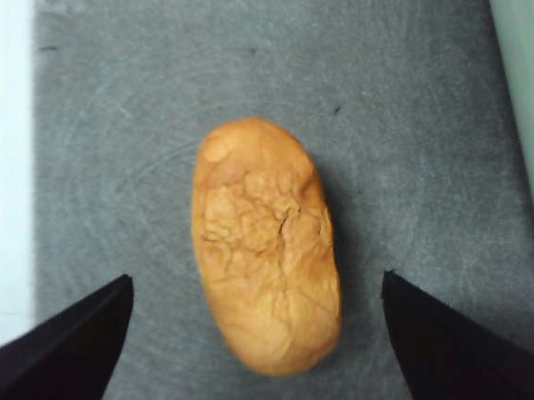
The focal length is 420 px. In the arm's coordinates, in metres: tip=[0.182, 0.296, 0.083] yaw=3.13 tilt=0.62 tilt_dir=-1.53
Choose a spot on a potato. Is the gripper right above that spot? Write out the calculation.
Potato: at (263, 245)
Spot straight below the gripper: (261, 288)
Offset right in the image ≈ 0.001 m
Offset up in the image ≈ 0.015 m
Image right, in the arm's axes = (cos(yaw), sin(yaw)) = (cos(3.13), sin(3.13)) = (-1.000, 0.012)
Image up, in the arm's axes = (-sin(yaw), cos(yaw)) = (-0.012, -1.000)
Move = offset right · image right + offset up · image up = 0.001 · (-1.000, 0.012) + 0.015 · (-0.012, -1.000) = (-0.001, -0.015) m
Target = tip + move = (0.182, 0.296) + (-0.001, -0.015) = (0.181, 0.281) m
Length of the move = √((-0.001)² + (-0.015)²) = 0.015 m
Lined up (within 0.02 m)? 0.015 < 0.02, so yes
